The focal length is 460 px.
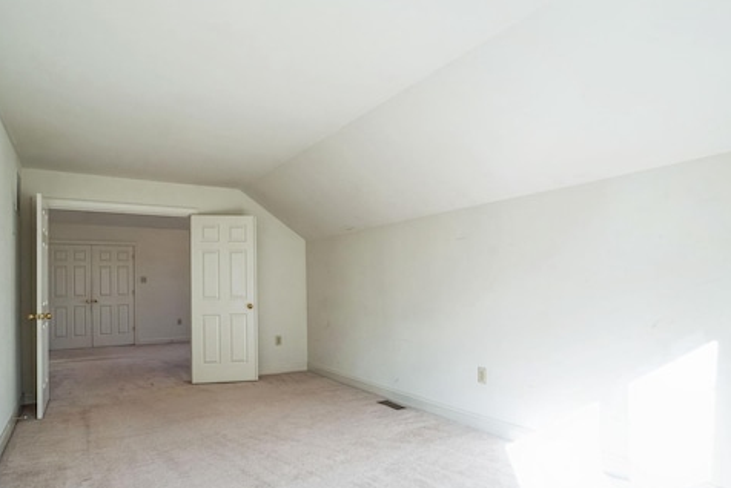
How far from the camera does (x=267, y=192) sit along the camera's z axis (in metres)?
5.54

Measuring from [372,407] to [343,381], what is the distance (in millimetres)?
1107

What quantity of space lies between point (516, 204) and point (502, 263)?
443 millimetres

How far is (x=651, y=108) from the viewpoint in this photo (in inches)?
94.5

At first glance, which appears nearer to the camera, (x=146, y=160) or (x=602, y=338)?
(x=602, y=338)

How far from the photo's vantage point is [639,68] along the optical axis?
7.40 feet

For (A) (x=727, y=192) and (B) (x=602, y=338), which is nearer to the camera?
(A) (x=727, y=192)

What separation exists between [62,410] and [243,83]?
11.3 ft

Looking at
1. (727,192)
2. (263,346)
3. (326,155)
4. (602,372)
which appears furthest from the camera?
(263,346)

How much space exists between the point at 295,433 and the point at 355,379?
171 cm

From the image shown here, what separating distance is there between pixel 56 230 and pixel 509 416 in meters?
8.54

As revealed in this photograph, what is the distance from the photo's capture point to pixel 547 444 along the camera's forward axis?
308cm

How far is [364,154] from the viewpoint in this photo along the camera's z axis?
12.9 ft

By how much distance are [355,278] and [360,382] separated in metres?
1.17

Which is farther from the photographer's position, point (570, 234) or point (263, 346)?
point (263, 346)

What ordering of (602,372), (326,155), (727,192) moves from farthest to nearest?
(326,155) → (602,372) → (727,192)

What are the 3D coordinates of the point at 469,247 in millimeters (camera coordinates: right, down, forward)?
(841, 41, 3814)

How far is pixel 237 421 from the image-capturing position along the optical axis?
374cm

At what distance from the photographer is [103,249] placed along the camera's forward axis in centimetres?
873

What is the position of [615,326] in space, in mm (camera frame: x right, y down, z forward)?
(1482, 498, 2794)

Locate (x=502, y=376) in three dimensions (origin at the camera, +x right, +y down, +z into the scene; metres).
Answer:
(1.03, 1.01, 3.45)

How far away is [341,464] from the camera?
284cm

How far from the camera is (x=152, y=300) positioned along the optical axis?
9105mm
